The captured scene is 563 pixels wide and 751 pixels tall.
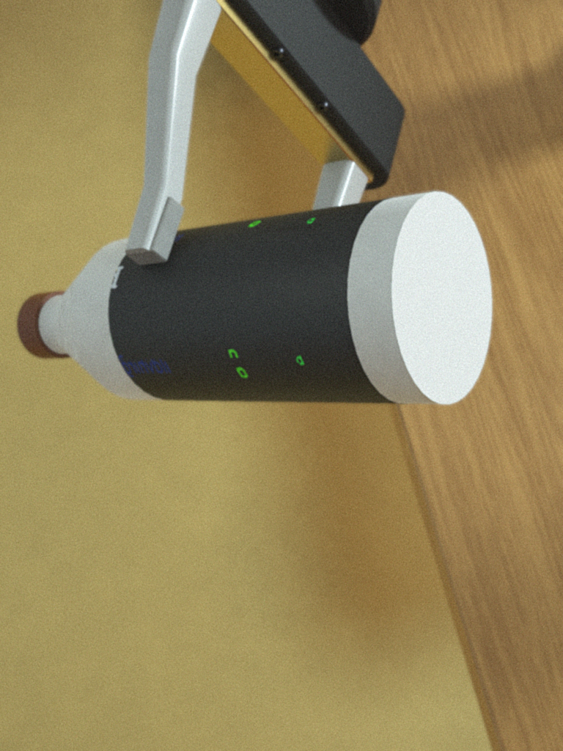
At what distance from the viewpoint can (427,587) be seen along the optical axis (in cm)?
143.1

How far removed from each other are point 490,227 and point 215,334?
392 millimetres

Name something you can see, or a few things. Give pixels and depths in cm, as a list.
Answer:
- bottle (284,309): 27.3 cm

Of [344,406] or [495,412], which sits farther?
[344,406]

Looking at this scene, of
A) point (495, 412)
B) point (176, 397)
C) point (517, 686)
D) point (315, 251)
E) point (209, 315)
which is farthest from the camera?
point (495, 412)

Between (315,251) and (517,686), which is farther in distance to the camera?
(517,686)

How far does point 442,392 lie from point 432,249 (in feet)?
0.144

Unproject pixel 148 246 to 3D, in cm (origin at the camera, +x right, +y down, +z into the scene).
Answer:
(-4.6, -4.5, 30.5)

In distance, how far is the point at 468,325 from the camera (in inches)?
11.29

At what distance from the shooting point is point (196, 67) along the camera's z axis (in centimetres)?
32.2

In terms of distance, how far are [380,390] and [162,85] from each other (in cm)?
13.8

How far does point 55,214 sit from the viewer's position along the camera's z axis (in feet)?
5.338

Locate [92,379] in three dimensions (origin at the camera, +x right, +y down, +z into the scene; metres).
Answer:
(-0.328, 0.007, 1.534)

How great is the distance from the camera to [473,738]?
136.5 centimetres

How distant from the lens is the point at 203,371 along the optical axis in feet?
1.000

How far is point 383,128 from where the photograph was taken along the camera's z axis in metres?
0.411

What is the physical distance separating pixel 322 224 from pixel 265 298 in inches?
1.16

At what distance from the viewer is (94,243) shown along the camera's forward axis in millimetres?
1610
